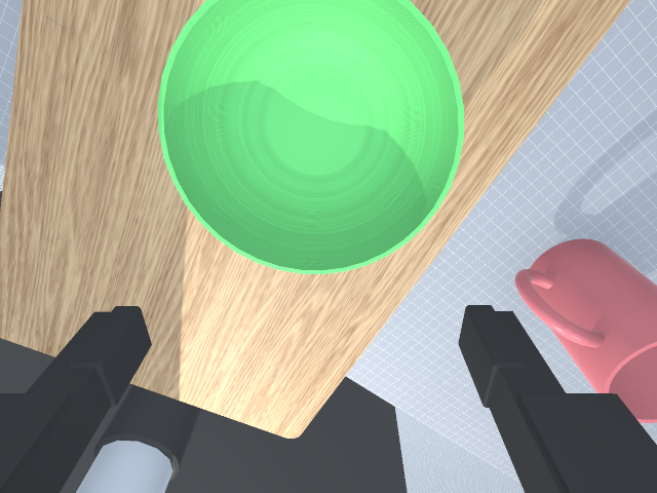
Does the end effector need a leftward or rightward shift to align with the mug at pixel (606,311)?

right

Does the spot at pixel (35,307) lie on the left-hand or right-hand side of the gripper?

left

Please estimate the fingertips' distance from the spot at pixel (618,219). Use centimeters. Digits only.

27.5

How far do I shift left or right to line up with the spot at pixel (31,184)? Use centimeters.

left by 21.2

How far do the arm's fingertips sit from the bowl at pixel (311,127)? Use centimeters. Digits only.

16.3

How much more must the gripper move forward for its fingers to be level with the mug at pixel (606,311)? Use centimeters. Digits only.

8.5

